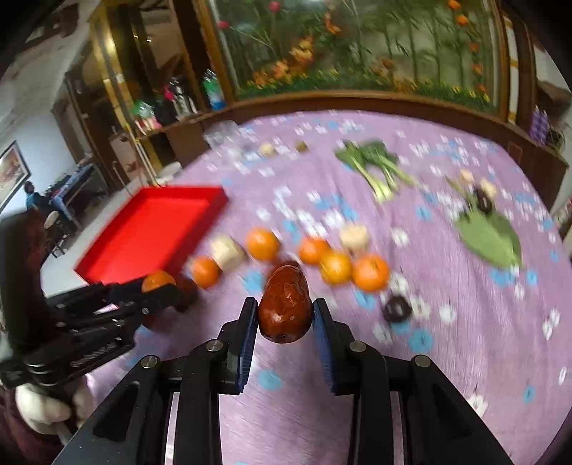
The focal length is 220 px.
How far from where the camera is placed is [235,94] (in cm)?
125.5

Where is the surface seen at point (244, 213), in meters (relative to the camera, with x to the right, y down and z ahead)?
(-0.058, -0.050, 0.325)

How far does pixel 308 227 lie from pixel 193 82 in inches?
64.63

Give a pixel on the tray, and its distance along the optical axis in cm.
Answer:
(150,233), 33.3 cm

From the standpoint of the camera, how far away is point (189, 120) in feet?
4.206

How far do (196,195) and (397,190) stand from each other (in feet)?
1.094

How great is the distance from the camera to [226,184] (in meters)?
0.402

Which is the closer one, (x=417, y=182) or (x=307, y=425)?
(x=307, y=425)

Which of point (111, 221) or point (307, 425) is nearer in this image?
point (307, 425)

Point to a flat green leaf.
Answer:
[490, 236]

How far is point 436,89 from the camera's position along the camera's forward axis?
2.503 feet

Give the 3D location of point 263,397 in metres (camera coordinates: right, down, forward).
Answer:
(-0.016, 0.125, 0.151)

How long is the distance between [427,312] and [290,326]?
6.08 inches

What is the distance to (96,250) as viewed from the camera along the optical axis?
31.2 centimetres

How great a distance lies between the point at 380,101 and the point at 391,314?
1.233 metres

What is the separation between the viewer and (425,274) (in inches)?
7.76

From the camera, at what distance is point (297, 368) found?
0.541 ft

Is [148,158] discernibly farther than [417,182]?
Yes

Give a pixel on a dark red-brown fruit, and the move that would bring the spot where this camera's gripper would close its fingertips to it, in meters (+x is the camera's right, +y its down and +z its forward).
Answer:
[284,309], offset (0.000, -0.007, -0.029)

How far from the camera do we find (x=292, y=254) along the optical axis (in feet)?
0.822
